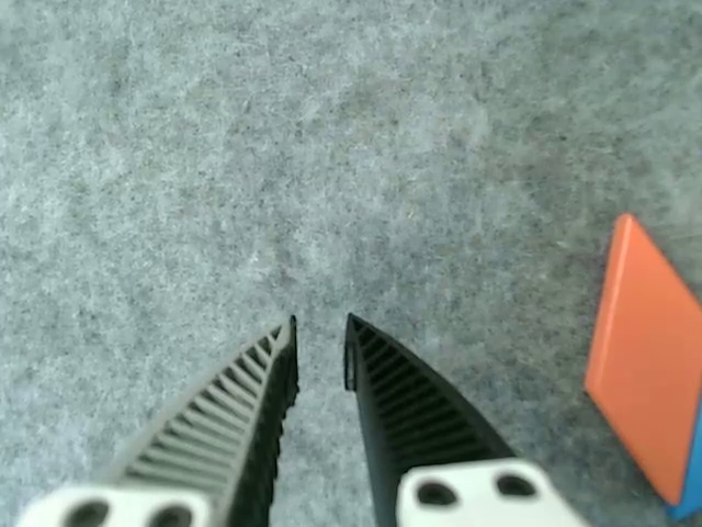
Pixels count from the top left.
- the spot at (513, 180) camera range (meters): 0.148
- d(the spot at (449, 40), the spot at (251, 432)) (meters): 0.129
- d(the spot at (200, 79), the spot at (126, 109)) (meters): 0.029
